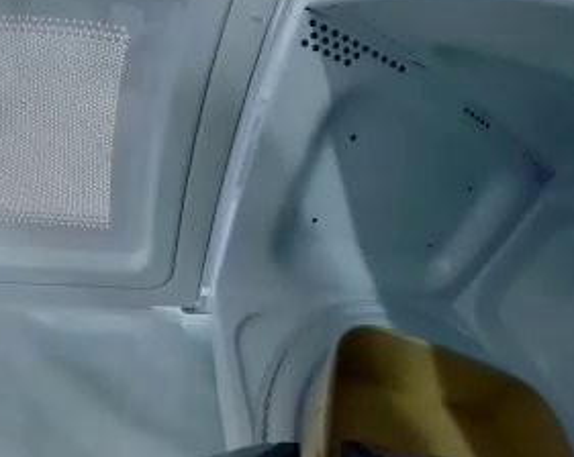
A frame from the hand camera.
Out of the point at (131, 372) and the point at (207, 92), which one is the farther away? Tell me briefly.

the point at (131, 372)

Compute the depth of the yellow container located at (472, 407) in camera coordinates. Roughly is fine. Tell me briefly.

Depth: 6 in.

How far into the scene is the point at (329, 272), counting from the camera? Roughly is fine. Answer in a sentence.

The point at (329, 272) sits about 10 in away.

